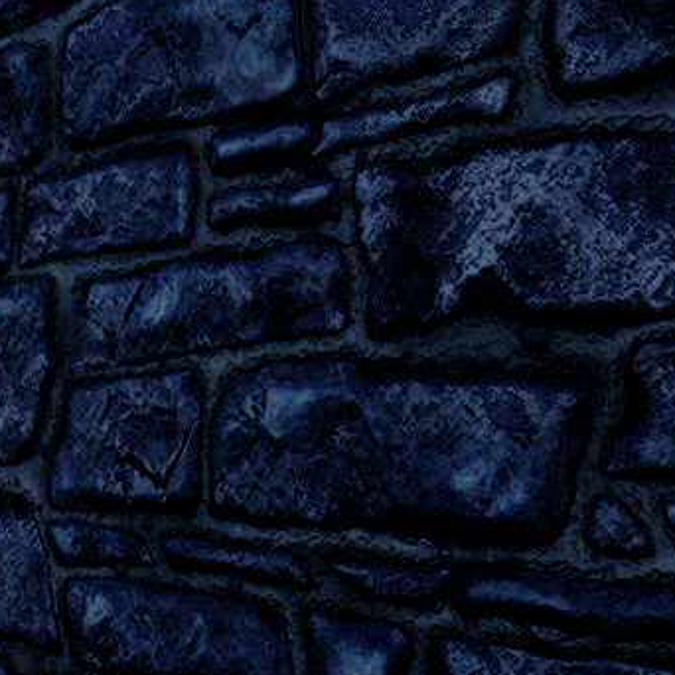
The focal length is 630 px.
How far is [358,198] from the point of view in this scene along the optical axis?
1.55 metres

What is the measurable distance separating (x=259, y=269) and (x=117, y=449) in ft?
2.19

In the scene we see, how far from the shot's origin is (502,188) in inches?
53.1

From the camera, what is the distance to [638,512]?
3.58 ft

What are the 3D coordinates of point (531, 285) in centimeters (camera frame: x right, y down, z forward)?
(40, -10, 128)

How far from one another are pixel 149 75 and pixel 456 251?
1081 millimetres

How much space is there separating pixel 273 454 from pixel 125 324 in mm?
620

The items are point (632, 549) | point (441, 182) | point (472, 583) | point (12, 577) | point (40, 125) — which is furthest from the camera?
point (40, 125)

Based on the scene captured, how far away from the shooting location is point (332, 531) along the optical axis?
1.46 m

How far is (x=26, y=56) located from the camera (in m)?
2.28

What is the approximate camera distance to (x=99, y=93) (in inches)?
81.9

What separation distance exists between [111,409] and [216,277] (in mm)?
504

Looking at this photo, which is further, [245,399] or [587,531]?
[245,399]

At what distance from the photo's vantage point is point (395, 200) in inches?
58.6

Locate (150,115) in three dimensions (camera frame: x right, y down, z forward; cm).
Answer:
(-48, -58, 196)

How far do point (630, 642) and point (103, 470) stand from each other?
1474 millimetres

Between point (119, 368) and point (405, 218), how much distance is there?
0.94 m

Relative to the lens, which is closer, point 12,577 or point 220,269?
point 220,269

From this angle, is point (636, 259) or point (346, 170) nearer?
point (636, 259)

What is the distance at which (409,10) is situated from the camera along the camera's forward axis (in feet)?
5.05

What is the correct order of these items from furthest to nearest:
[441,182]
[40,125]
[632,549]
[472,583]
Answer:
[40,125]
[441,182]
[472,583]
[632,549]

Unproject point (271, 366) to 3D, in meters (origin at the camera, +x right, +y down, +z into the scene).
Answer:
(-0.15, 0.08, 1.62)

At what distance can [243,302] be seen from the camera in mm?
1693
